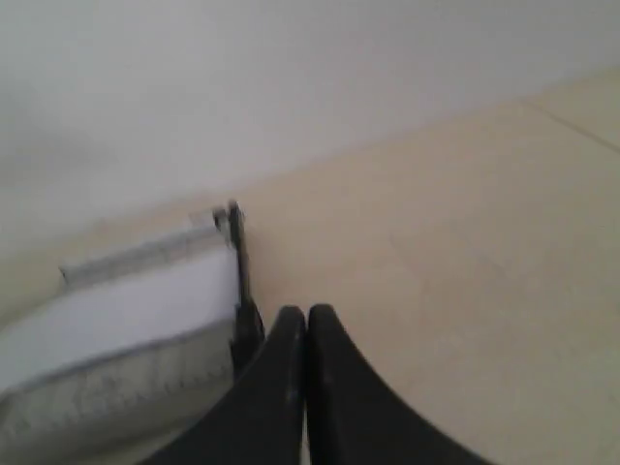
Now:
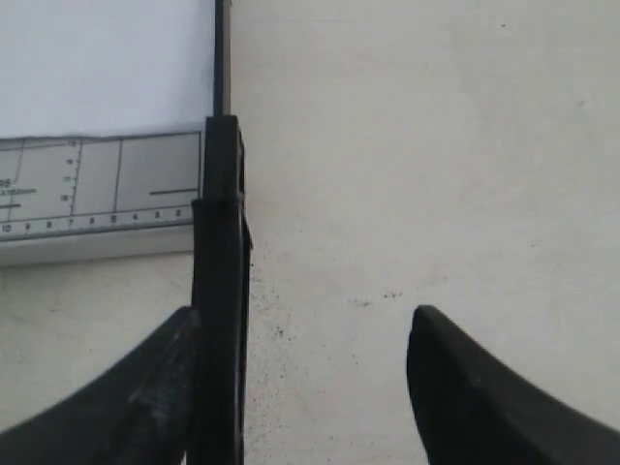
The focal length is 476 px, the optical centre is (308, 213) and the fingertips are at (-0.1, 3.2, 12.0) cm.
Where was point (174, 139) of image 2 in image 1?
[217, 328]
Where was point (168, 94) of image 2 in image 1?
[211, 304]
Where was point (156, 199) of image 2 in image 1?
[207, 365]
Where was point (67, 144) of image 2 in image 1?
[150, 351]
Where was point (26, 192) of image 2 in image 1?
[125, 384]
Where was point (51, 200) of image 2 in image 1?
[141, 384]
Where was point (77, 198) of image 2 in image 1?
[156, 379]
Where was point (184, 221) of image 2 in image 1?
[227, 369]
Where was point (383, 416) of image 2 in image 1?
out of view
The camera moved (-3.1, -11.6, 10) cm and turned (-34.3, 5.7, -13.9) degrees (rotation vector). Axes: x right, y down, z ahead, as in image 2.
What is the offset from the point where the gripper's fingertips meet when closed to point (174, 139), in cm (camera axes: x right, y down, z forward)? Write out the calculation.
Same point in image 1: (217, 328)
Lens distortion: small
Without the rotation = (217, 328) rotated by (34.3, -5.7, 13.9) degrees = (169, 0)
Parallax in y = 0 - 139 = -139 px
Pixels from centre = 0 - 213 = -213 px
Depth = (focal length * move down - pixels from centre * move ahead) / parallax = (476 * (-11.6) - (-213) * 10) / (-139) = (-5521.6 - (-2130)) / (-139) = -3391.6 / (-139) = 24.4 cm
Right of the camera = (x - centre x) * depth / focal length = (174 - 308) * 24.4 / 476 = -6.9 cm
Down from the camera = (y - centre y) * depth / focal length = (139 - 213) * 24.4 / 476 = -3.8 cm
Offset = (right, down, depth) - fingertips = (-6.9, -3.8, 24.4) - (-0.1, 3.2, 12.0) = (-6.8, -7.0, 12.4) cm
Between the fingers? no
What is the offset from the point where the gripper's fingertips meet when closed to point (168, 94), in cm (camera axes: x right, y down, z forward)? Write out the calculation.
Same point in image 1: (211, 304)
Lens distortion: small
Without the rotation = (211, 304) rotated by (34.3, -5.7, 13.9) degrees = (165, -30)
Parallax in y = -30 - 94 = -124 px
Pixels from centre = -30 - 213 = -243 px
Depth = (focal length * move down - pixels from centre * move ahead) / parallax = (476 * (-11.6) - (-243) * 10) / (-124) = (-5521.6 - (-2430)) / (-124) = -3091.6 / (-124) = 24.9 cm
Right of the camera = (x - centre x) * depth / focal length = (168 - 308) * 24.9 / 476 = -7.3 cm
Down from the camera = (y - centre y) * depth / focal length = (94 - 213) * 24.9 / 476 = -6.2 cm
Offset = (right, down, depth) - fingertips = (-7.3, -6.2, 24.9) - (-0.1, 3.2, 12.0) = (-7.2, -9.4, 12.9) cm
Between the fingers? no
